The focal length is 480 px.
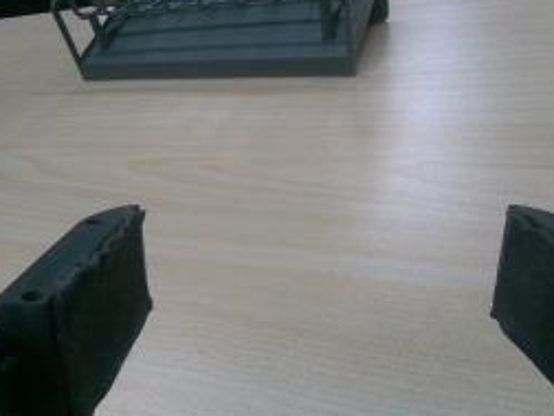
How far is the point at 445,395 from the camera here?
132 mm

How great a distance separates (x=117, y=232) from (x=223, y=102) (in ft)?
0.733

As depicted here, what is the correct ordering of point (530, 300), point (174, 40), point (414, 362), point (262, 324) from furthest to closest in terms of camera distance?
point (174, 40), point (262, 324), point (414, 362), point (530, 300)

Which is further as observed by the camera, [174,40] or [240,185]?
[174,40]

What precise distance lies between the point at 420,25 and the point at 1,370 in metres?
0.335

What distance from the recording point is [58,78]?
39.4 cm

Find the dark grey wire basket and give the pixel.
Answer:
(218, 1)

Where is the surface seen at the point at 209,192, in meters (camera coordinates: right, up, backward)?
(-0.032, 0.007, -0.226)

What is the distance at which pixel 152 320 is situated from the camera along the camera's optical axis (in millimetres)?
173

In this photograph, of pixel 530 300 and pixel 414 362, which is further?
pixel 414 362

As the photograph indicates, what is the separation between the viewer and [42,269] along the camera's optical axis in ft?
0.235

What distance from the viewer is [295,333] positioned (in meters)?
0.156

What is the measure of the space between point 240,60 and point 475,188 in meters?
0.184

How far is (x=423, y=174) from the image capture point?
20.5cm

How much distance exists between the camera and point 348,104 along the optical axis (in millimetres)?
264

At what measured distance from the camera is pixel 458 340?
0.470 feet

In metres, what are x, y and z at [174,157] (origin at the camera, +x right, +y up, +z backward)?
(-0.055, 0.027, -0.257)

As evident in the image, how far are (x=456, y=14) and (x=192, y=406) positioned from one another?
30.9 cm
